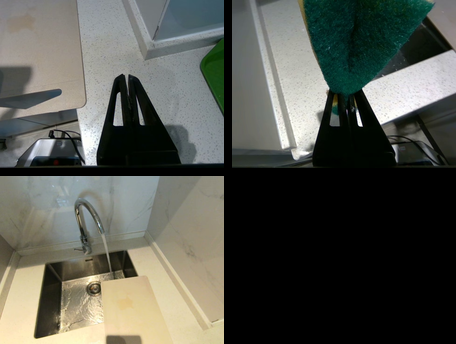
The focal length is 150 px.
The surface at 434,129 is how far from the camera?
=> approximately 970 mm
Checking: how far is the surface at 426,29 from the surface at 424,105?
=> approximately 255 mm
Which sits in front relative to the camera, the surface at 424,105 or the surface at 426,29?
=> the surface at 424,105
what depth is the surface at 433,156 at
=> approximately 957 mm
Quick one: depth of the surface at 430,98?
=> approximately 356 mm
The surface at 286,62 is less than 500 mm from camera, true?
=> yep
